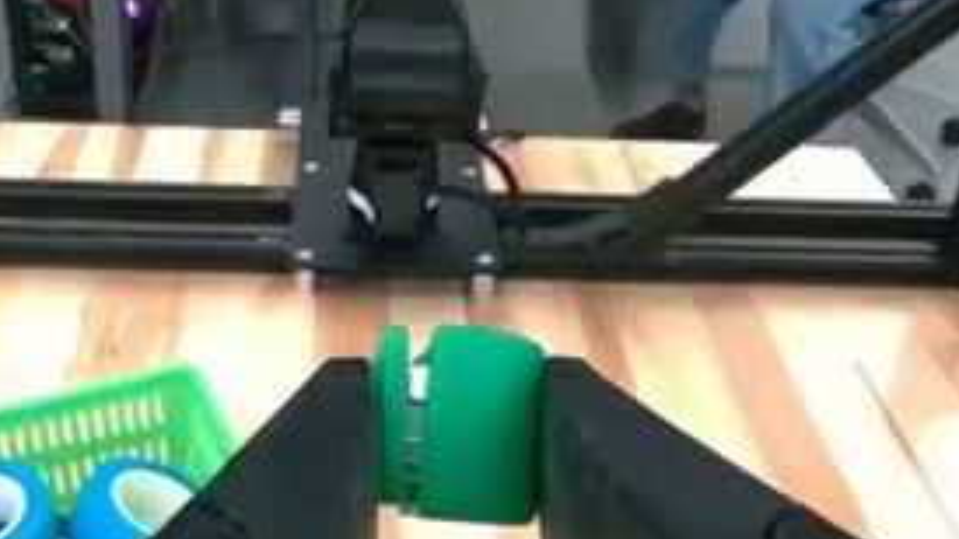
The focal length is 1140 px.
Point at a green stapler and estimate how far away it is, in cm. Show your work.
Location: (467, 432)
Opposite edges: (460, 327), (460, 519)
Span in the image = 519 - 327 = 192 px
Real span: about 1.7 cm
Depth = focal length * real span / span in the image = 1140 * 1.7 / 192 = 10.1 cm
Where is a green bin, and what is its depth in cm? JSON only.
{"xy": [64, 428], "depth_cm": 50.7}
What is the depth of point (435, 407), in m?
0.101
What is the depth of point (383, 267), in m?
0.676
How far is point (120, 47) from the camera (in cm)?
201.7
